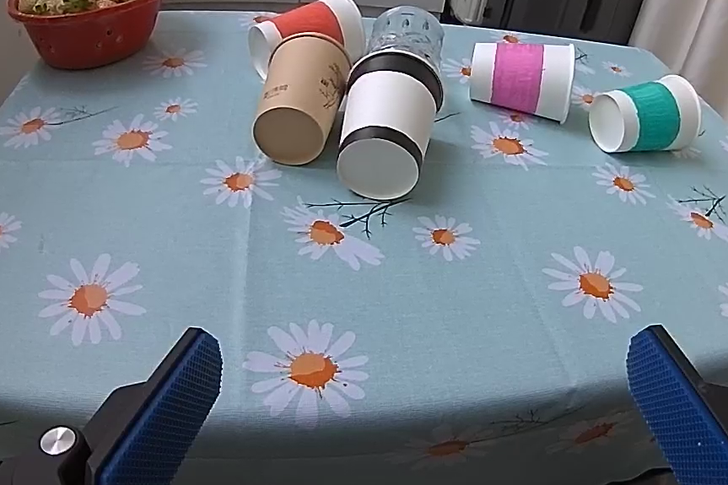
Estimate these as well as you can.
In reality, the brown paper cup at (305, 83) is 5 cm wide.
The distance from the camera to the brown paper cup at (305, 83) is 35 cm.
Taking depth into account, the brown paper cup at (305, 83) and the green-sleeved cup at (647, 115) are 29 cm apart.
